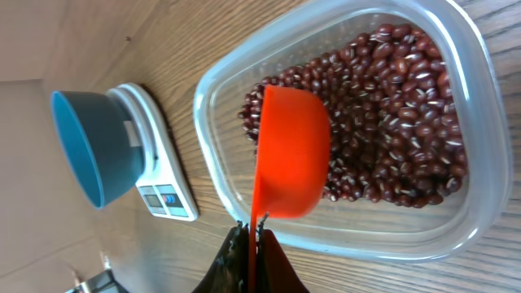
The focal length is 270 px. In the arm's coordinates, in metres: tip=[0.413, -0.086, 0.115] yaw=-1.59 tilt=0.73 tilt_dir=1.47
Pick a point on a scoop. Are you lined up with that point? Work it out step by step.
Scoop: at (294, 130)
Going straight down, the gripper lands at: (294, 214)
Error right in the image ≈ -0.006 m
Error up in the image ≈ 0.034 m
Image right, in the arm's axes = (cos(yaw), sin(yaw)) = (cos(-1.59), sin(-1.59)) = (-0.019, -1.000)
Image up, in the arm's axes = (-sin(yaw), cos(yaw)) = (1.000, -0.019)
Move = error right · image right + error up · image up = -0.006 · (-0.019, -1.000) + 0.034 · (1.000, -0.019) = (0.034, 0.005) m
Target = tip + move = (0.413, -0.086) + (0.034, 0.005) = (0.447, -0.081) m
Distance to move = √(0.034² + 0.005²) = 0.034 m
Lined up (within 0.02 m)? 0.034 ≥ 0.02, so no
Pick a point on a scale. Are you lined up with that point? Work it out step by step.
Scale: at (161, 185)
Going straight down, the gripper lands at: (294, 214)
Error right in the image ≈ -0.289 m
Error up in the image ≈ -0.135 m (measured parallel to the ground, though from here the point appears above the landing spot)
Image right, in the arm's axes = (cos(yaw), sin(yaw)) = (cos(-1.59), sin(-1.59)) = (-0.019, -1.000)
Image up, in the arm's axes = (-sin(yaw), cos(yaw)) = (1.000, -0.019)
Move = error right · image right + error up · image up = -0.289 · (-0.019, -1.000) + (-0.135) · (1.000, -0.019) = (-0.130, 0.292) m
Target = tip + move = (0.413, -0.086) + (-0.130, 0.292) = (0.283, 0.206) m
Distance to move = √((-0.130)² + 0.292²) = 0.320 m
Lined up (within 0.02 m)? 0.320 ≥ 0.02, so no
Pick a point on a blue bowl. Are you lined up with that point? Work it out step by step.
Blue bowl: at (106, 159)
Going straight down, the gripper lands at: (294, 214)
Error right in the image ≈ -0.272 m
Error up in the image ≈ -0.062 m (measured parallel to the ground, though from here the point appears above the landing spot)
Image right, in the arm's axes = (cos(yaw), sin(yaw)) = (cos(-1.59), sin(-1.59)) = (-0.019, -1.000)
Image up, in the arm's axes = (-sin(yaw), cos(yaw)) = (1.000, -0.019)
Move = error right · image right + error up · image up = -0.272 · (-0.019, -1.000) + (-0.062) · (1.000, -0.019) = (-0.057, 0.273) m
Target = tip + move = (0.413, -0.086) + (-0.057, 0.273) = (0.356, 0.187) m
Distance to move = √((-0.057)² + 0.273²) = 0.279 m
Lined up (within 0.02 m)? 0.279 ≥ 0.02, so no
